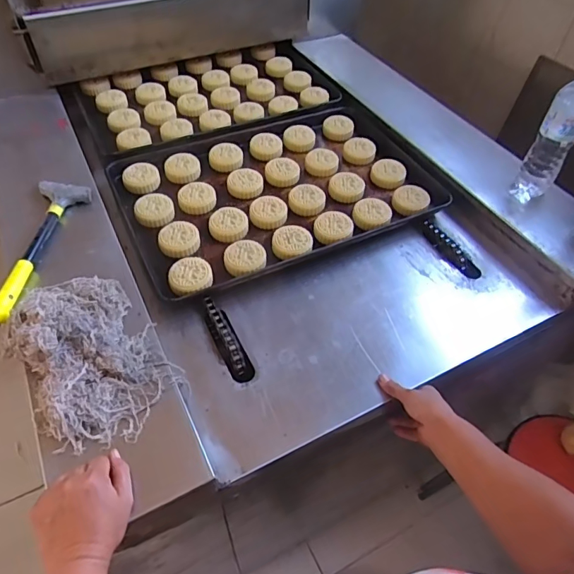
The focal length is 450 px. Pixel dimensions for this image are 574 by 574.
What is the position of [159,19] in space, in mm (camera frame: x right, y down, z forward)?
(-298, -627, 1053)

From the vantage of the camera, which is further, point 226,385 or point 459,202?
point 459,202

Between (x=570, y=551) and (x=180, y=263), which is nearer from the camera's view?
(x=570, y=551)

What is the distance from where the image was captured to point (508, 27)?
1.39 m

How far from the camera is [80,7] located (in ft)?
3.17

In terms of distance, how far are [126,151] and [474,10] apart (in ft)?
4.12

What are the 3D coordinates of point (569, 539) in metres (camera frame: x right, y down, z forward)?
(0.239, 0.213, 0.383)

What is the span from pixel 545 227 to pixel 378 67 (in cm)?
62.1

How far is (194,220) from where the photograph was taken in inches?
33.64

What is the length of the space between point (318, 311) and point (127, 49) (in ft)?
2.62

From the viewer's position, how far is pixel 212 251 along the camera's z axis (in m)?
0.81

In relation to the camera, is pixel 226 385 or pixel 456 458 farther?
pixel 226 385

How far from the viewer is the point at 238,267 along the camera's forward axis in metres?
0.76

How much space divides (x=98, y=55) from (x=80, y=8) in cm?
9.6

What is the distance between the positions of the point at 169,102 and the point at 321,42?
485mm

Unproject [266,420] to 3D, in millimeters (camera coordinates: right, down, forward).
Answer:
(-29, 187, 631)

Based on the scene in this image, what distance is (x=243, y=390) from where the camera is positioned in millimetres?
657

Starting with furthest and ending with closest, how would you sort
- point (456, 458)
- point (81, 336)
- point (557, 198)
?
point (557, 198)
point (81, 336)
point (456, 458)

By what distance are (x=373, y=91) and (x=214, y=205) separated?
565mm

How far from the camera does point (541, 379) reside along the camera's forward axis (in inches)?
51.97

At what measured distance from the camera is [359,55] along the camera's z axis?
120.1cm

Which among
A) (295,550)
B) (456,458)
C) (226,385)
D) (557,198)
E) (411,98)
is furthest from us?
(295,550)

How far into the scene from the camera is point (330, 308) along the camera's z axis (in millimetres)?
759
